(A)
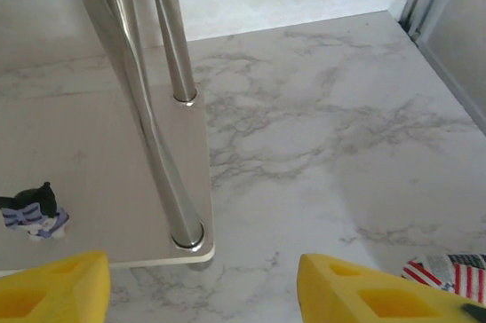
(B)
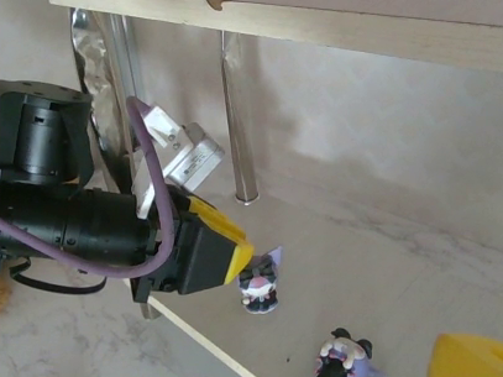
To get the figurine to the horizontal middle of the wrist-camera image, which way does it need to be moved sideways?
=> left
